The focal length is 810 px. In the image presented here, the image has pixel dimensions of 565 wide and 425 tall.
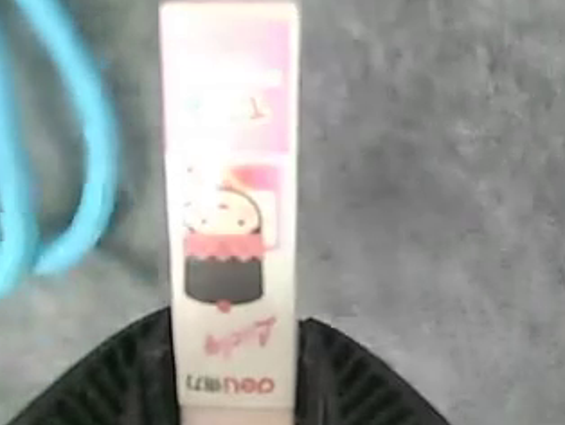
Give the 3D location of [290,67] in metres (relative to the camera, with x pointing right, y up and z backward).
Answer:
(0.001, 0.019, -0.104)

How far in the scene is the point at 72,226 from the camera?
0.525ft

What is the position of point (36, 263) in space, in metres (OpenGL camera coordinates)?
(-0.049, -0.010, -0.163)

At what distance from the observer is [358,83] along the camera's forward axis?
0.159m

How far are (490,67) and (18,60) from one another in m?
0.091

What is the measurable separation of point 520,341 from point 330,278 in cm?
4.4

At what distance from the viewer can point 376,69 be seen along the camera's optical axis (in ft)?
0.519

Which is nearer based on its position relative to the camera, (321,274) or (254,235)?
(254,235)

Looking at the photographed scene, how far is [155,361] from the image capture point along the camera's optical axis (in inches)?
4.71

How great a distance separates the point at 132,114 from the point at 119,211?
20 mm

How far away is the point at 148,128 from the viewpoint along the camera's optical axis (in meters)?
0.160

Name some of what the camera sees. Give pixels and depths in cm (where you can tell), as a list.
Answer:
- blue cord (4,141)
- pink-and-white eraser (233,195): 11.1 cm

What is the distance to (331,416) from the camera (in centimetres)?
11.1

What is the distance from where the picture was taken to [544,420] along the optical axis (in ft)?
0.586

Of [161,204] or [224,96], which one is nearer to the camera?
[224,96]

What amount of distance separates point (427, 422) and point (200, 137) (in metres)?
0.048

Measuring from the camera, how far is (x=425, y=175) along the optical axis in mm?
164
